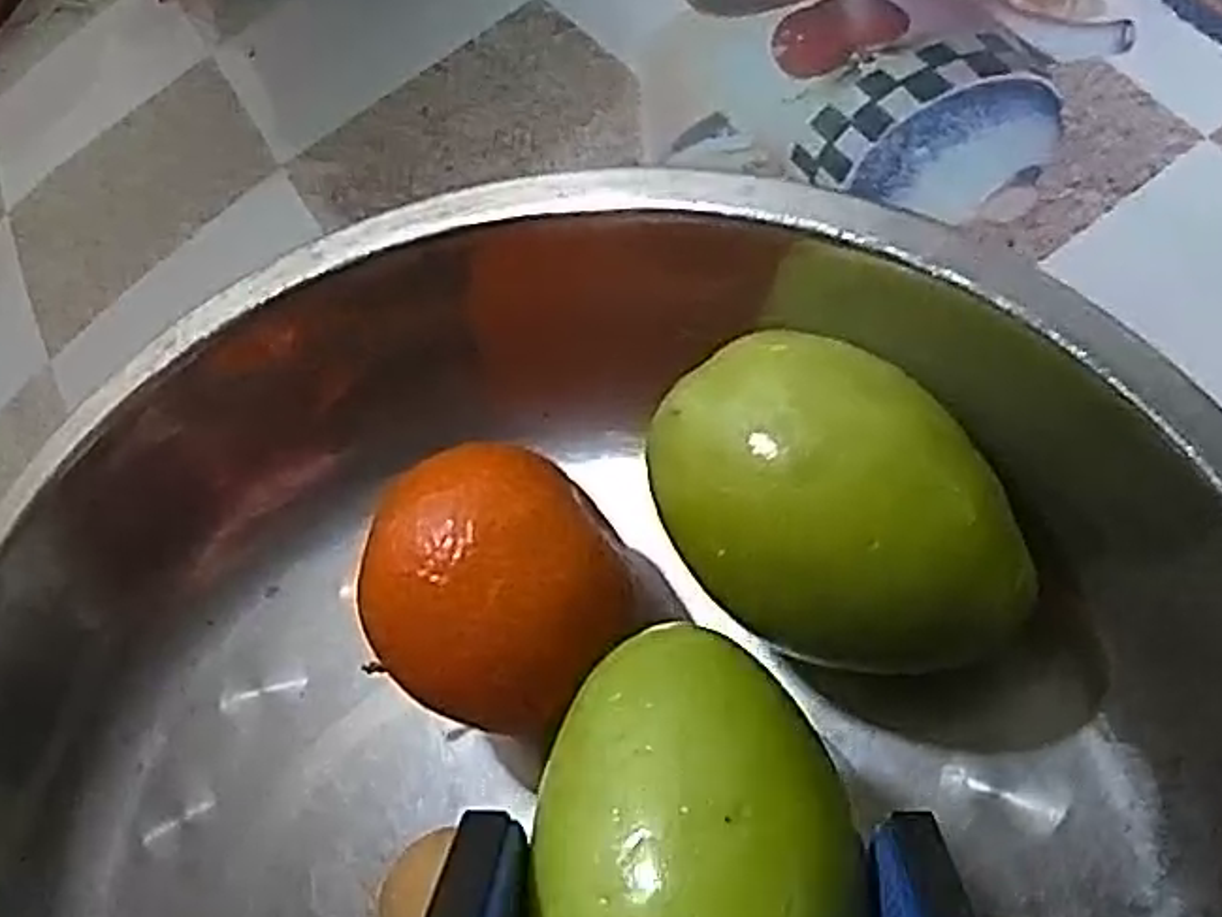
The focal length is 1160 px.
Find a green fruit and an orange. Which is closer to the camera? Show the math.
Green fruit: pixel (695, 848), depth ≈ 10.7 cm
Orange: pixel (486, 575), depth ≈ 14.3 cm
Depths: 10.7 < 14.3
Closer: green fruit
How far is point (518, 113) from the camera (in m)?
0.21
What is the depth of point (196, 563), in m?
0.19
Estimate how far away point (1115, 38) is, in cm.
18.8
